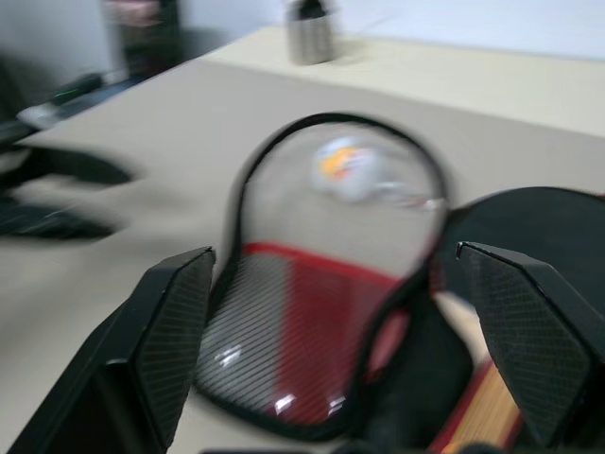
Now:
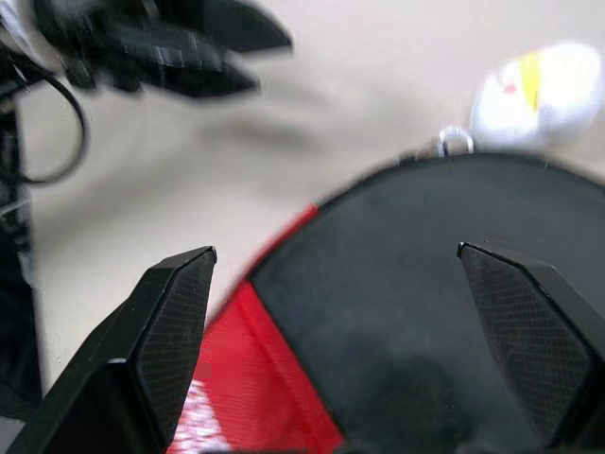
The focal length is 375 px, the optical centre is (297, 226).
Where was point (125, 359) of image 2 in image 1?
on the gripper
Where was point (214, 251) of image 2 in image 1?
on the gripper
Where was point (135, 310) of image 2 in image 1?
on the gripper
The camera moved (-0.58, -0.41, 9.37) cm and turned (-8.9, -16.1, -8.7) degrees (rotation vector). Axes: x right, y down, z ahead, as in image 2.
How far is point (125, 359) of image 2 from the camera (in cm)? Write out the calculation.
In image 1: it moves with the camera, so can't triangulate
Estimated depth: about 5.8 cm
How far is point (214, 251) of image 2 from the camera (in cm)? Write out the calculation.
In image 1: it moves with the camera, so can't triangulate
Estimated depth: about 10.5 cm
